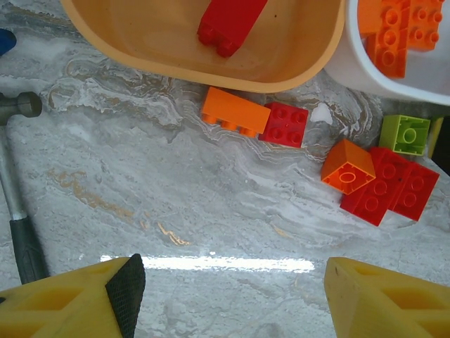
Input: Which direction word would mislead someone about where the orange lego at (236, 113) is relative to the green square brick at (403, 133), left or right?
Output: Right.
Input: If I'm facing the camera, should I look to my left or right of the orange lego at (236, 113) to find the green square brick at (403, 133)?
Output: Left.
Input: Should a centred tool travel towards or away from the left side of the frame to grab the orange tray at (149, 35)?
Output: Towards.
